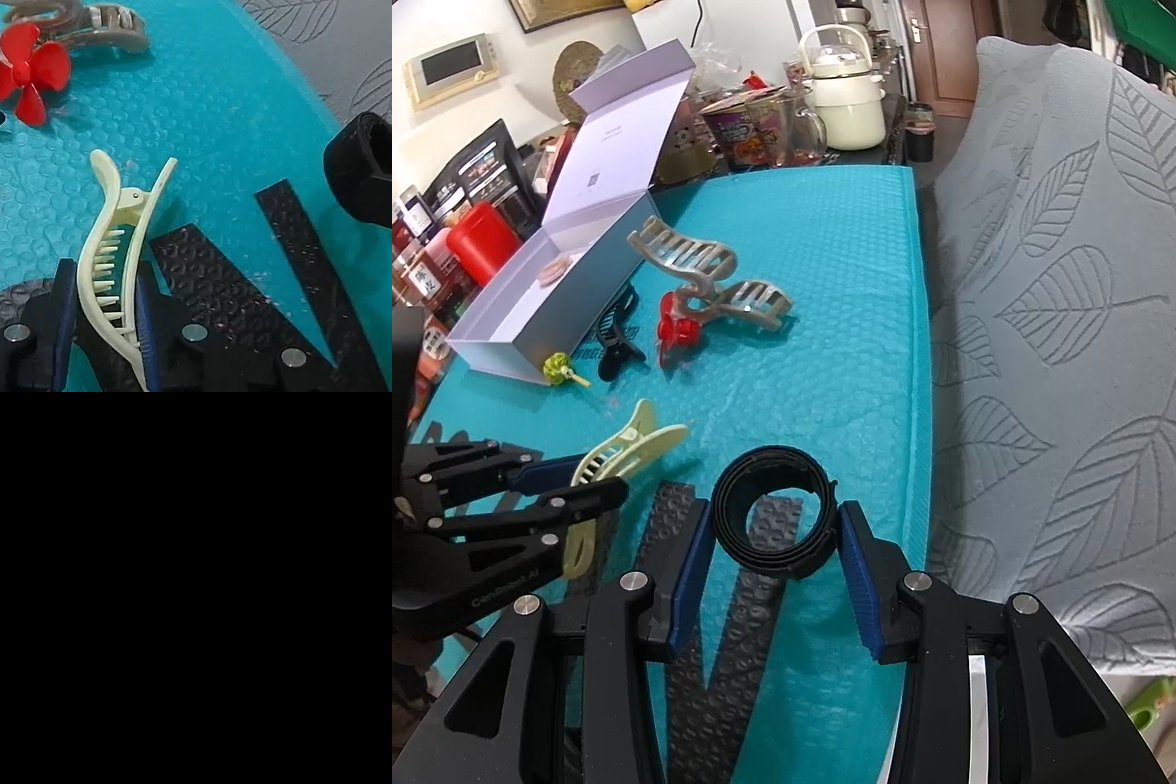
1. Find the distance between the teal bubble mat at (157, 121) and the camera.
About 17.4 cm
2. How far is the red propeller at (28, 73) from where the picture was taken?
About 13.7 cm
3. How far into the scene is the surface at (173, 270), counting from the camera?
About 14.5 cm
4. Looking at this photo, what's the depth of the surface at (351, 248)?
About 17.5 cm
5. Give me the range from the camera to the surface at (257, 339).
About 14.3 cm
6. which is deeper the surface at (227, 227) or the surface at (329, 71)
The surface at (329, 71)
